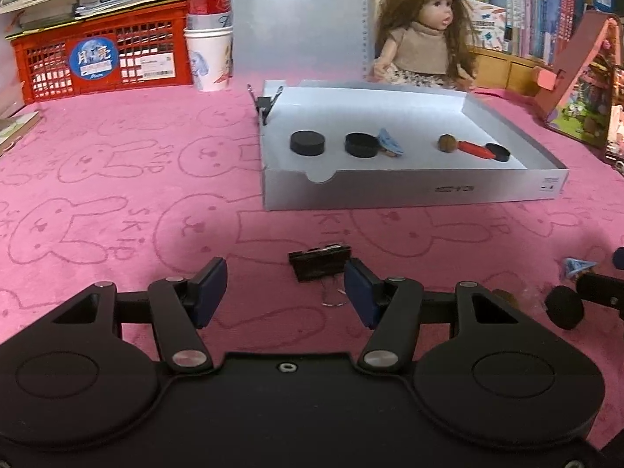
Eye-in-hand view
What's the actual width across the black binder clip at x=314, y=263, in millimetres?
18

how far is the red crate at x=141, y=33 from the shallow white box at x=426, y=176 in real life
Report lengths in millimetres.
489

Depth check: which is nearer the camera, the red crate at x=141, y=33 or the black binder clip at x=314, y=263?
black binder clip

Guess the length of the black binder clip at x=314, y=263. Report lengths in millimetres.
35

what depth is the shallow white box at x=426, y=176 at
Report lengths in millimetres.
225

